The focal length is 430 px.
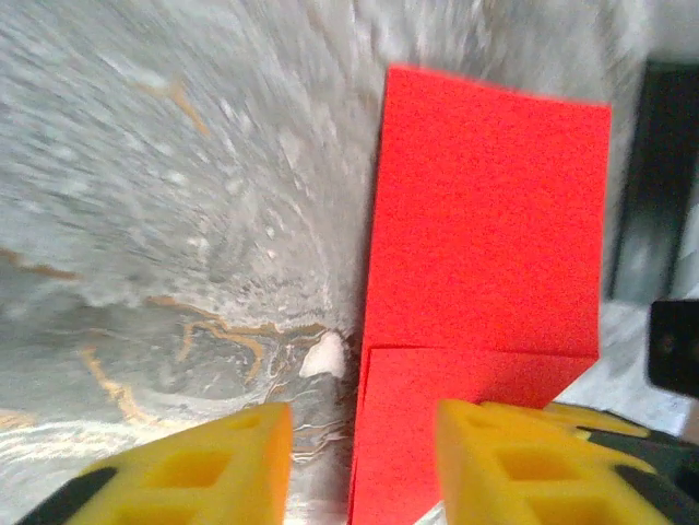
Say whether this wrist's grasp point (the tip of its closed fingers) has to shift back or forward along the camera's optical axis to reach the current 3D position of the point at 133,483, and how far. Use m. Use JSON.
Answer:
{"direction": "back", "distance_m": 0.033}

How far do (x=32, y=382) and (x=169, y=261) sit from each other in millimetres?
41

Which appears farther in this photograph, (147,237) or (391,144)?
(391,144)

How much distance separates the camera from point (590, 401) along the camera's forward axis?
0.382 m

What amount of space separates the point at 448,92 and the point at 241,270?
0.332 ft

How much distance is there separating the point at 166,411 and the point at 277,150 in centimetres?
8.2

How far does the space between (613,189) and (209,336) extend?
29.5cm

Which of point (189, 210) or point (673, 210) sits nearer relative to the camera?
point (189, 210)

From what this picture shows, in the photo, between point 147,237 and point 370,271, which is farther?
point 370,271

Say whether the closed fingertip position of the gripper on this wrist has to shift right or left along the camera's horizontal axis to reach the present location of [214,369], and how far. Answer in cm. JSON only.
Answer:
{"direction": "left", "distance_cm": 4.4}

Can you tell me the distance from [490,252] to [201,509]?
0.139 meters

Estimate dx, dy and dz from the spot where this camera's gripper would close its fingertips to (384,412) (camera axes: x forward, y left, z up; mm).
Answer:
(73, -10, -23)

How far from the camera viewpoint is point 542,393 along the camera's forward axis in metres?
0.171

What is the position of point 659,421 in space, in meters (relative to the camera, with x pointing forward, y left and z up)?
(0.600, -0.431, -0.224)

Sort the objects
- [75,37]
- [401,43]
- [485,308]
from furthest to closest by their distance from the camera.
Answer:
[485,308], [401,43], [75,37]

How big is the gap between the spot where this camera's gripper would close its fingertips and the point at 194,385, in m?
0.059

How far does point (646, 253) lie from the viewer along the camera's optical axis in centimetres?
31.2

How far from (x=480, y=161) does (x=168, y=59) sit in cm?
11.2

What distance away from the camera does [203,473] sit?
72mm

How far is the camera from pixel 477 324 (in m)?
0.166

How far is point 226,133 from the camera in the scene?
0.115 metres

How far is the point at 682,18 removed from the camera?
30.7cm

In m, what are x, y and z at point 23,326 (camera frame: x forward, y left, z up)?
(0.095, 0.074, -0.014)

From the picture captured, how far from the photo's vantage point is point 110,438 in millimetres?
113

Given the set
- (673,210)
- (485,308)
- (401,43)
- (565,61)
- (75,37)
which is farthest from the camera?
(673,210)

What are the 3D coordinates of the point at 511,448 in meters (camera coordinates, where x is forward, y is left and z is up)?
(0.069, -0.025, -0.030)

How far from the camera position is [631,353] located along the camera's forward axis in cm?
43.6
